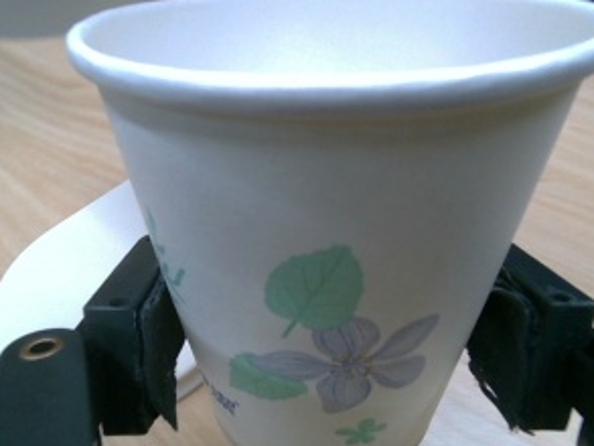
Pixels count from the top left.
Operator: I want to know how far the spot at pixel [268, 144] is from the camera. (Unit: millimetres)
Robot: 41 millimetres
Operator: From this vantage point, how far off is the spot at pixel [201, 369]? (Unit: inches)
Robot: 3.1 inches
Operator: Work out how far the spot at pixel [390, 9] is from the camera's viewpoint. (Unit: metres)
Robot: 0.086 metres
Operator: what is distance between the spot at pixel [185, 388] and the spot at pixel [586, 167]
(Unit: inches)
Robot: 9.4 inches
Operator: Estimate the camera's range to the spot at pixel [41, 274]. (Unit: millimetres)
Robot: 176 millimetres
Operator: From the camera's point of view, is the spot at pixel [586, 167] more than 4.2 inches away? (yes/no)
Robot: yes
